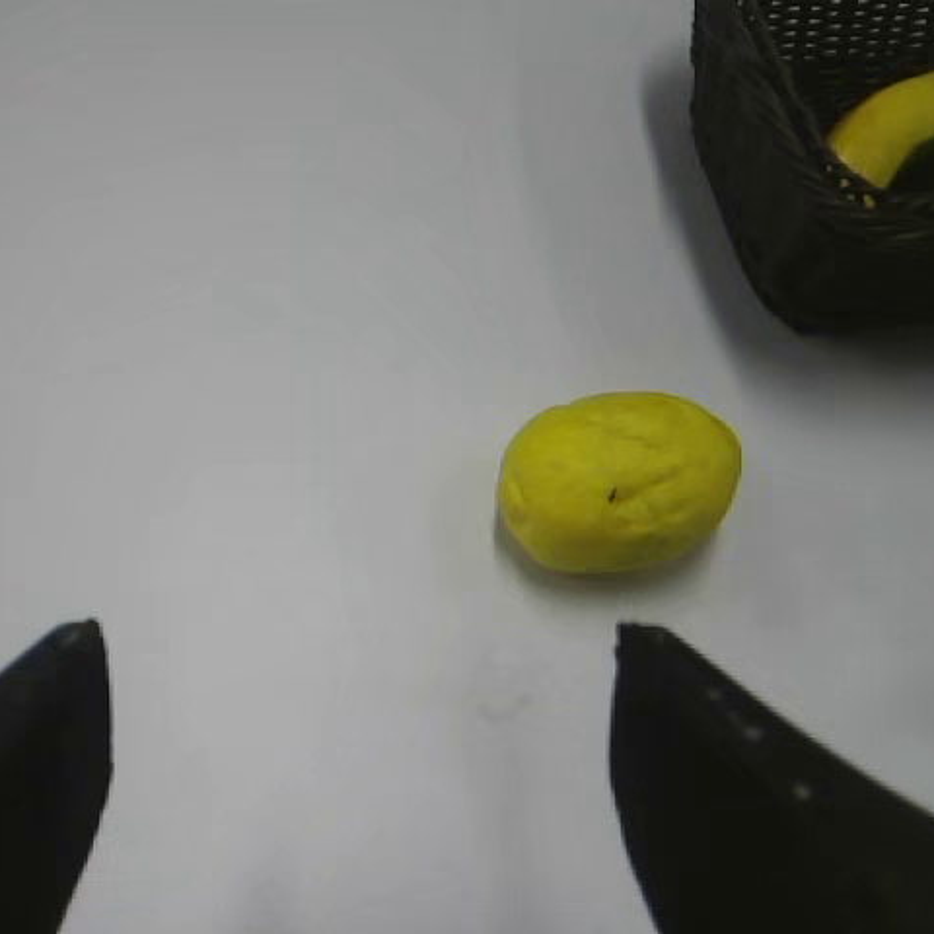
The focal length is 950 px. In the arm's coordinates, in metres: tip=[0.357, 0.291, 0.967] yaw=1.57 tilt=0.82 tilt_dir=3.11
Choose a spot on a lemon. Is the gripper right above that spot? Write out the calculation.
Lemon: at (619, 479)
Spot straight below the gripper: (325, 832)
Offset right in the image ≈ 0.093 m
Offset up in the image ≈ 0.104 m
Image right, in the arm's axes = (cos(yaw), sin(yaw)) = (cos(1.57), sin(1.57)) = (0.001, 1.000)
Image up, in the arm's axes = (-sin(yaw), cos(yaw)) = (-1.000, 0.001)
Move = offset right × image right + offset up × image up = 0.093 × (0.001, 1.000) + 0.104 × (-1.000, 0.001) = (-0.104, 0.093) m
New position = tip + move = (0.357, 0.291) + (-0.104, 0.093) = (0.253, 0.384) m
Length of the move = √((-0.104)² + 0.093²) = 0.140 m
Lined up (within 0.02 m)? 0.140 ≥ 0.02, so no
